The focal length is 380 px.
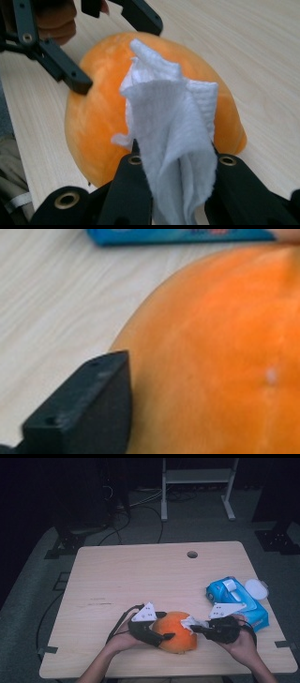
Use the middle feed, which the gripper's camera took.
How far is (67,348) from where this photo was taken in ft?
0.78

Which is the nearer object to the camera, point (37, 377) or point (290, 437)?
point (290, 437)

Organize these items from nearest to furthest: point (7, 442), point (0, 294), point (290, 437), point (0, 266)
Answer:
point (290, 437), point (7, 442), point (0, 294), point (0, 266)

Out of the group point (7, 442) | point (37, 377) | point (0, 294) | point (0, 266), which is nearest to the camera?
point (7, 442)

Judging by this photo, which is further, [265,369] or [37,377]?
[37,377]

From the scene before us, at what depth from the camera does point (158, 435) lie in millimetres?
87

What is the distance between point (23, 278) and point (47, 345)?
73mm

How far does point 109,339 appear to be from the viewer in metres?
0.24

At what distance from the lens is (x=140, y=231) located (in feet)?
0.95

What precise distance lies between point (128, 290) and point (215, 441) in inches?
7.89

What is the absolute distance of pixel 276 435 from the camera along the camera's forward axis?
74 millimetres

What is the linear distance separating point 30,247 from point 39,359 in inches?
4.78

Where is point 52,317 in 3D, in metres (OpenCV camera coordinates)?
(-0.059, -0.015, 0.259)

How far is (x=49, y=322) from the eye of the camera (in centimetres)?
25.6

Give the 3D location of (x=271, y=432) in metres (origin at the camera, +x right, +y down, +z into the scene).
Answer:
(0.025, 0.019, 0.075)

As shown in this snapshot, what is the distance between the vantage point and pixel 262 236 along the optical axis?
0.29 meters

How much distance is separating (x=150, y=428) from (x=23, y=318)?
192mm

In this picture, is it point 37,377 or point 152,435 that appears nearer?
point 152,435

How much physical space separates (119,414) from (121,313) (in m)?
0.17

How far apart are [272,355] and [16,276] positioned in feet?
0.82

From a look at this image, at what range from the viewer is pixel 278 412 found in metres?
0.07

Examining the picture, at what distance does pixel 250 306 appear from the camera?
0.10m

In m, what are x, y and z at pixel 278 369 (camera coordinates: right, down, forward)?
(0.028, 0.006, 0.079)
